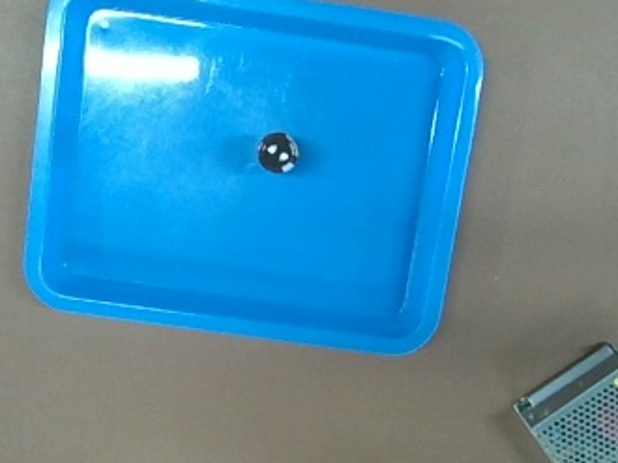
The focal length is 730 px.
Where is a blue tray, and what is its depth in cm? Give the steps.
Position in the image: (161, 222)
Opposite edges: (36, 133), (461, 194)
Size in pixels = sqrt((461 - 36)**2 + (194 - 133)**2) = 429 px
Real size ~ 33.4 cm
Depth = focal length * real size / size in pixels = 730 * 33.4 / 429 = 56.8 cm
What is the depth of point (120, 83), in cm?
57.8
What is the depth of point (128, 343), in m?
0.611
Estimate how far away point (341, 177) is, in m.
0.595
